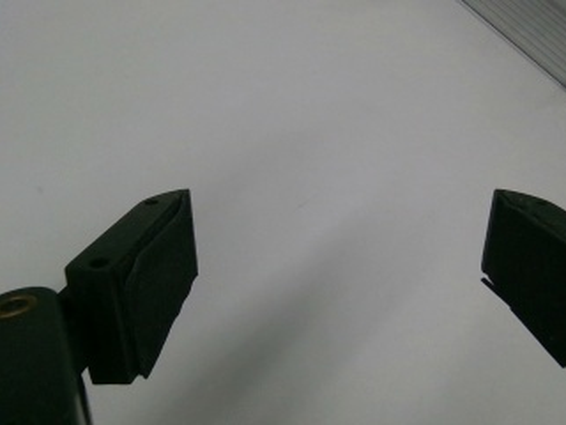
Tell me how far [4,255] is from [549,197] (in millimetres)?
275

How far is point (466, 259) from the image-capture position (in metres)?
0.189

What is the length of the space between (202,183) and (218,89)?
2.31 inches

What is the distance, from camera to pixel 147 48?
21.2 cm

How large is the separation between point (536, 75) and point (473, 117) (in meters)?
0.087

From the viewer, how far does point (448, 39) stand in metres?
0.269

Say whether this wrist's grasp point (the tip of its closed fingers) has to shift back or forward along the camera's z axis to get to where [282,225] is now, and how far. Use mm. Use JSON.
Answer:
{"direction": "forward", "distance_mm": 69}

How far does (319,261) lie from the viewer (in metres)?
0.175

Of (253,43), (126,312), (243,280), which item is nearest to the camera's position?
(126,312)

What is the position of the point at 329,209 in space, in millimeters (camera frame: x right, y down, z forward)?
(23, -1, 188)

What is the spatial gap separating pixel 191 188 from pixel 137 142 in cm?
3.5

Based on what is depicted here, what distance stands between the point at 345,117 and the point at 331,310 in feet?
0.362

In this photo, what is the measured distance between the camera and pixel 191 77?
209mm

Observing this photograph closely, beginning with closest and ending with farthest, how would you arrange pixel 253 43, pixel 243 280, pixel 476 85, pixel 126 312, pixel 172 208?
pixel 126 312
pixel 172 208
pixel 243 280
pixel 253 43
pixel 476 85

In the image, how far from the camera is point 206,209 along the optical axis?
176 millimetres

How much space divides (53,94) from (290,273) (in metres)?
0.139

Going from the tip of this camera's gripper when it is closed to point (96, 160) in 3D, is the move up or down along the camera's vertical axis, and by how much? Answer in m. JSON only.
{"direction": "up", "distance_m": 0.025}

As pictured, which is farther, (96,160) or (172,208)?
(96,160)

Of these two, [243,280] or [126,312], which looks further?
[243,280]

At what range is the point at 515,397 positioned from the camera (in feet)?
0.530

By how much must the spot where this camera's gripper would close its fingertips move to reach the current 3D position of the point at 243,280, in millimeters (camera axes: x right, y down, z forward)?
(-36, 27, 54)

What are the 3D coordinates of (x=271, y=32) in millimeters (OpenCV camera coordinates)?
(-7, -110, 237)

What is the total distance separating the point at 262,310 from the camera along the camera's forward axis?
0.526 ft

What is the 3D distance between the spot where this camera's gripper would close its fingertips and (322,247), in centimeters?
6.9

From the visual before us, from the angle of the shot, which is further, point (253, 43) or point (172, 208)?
point (253, 43)

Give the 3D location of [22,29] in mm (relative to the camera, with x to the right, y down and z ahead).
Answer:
(-130, -92, 203)

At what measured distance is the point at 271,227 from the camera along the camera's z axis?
178 millimetres
